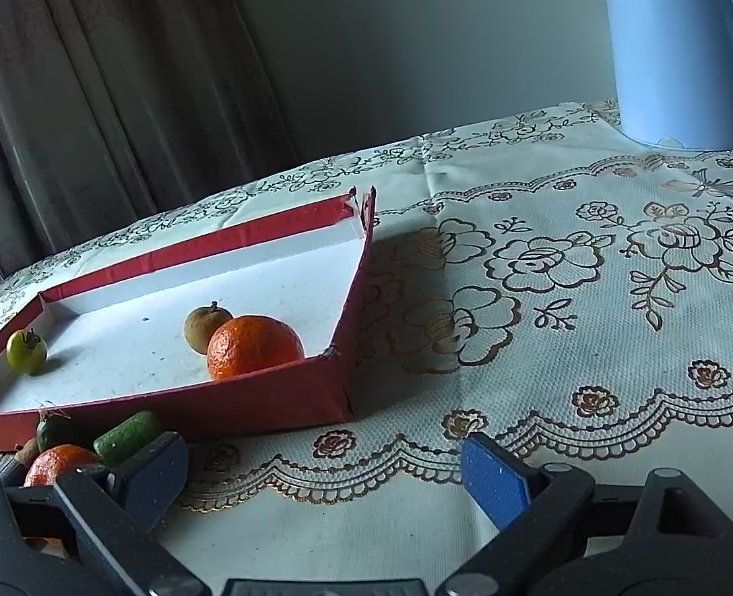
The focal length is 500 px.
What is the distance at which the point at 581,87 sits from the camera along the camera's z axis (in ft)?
2.957

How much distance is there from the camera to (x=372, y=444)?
18.7 cm

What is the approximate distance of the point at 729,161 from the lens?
0.322m

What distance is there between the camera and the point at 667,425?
154mm

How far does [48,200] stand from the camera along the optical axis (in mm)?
740

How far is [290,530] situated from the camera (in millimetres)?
162

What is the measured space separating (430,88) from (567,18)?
35.5 cm

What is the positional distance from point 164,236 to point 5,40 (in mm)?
578

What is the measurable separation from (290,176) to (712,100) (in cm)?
46.5

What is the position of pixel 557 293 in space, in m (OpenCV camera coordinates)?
(0.096, -0.003, 0.240)

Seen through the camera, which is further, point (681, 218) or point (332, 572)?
point (681, 218)

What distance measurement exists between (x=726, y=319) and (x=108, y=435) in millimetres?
274

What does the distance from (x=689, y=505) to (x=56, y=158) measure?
3.188 ft

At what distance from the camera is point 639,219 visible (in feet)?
0.932

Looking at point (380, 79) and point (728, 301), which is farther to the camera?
point (380, 79)

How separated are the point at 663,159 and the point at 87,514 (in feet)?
1.430

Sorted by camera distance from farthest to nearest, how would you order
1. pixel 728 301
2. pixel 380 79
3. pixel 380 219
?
1. pixel 380 79
2. pixel 380 219
3. pixel 728 301

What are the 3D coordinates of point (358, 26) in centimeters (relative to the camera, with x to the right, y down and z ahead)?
(-0.9, -63.2, 105.6)

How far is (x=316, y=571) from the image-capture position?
0.145 metres

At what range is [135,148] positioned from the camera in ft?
3.013

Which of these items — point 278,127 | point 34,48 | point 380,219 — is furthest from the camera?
point 278,127

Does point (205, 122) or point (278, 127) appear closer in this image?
point (205, 122)

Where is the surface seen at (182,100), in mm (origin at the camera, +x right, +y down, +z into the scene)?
(-426, -471, 1072)
